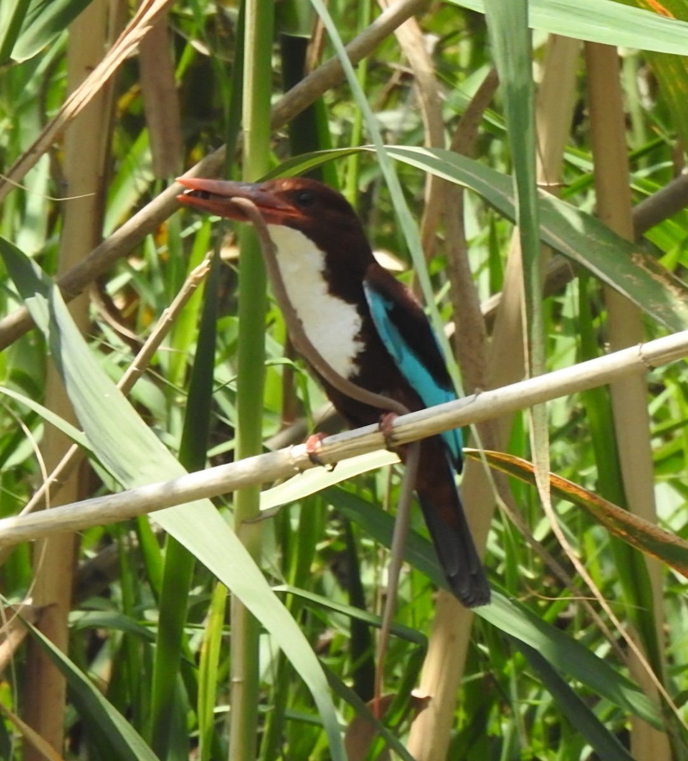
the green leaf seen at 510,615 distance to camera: 0.860 meters
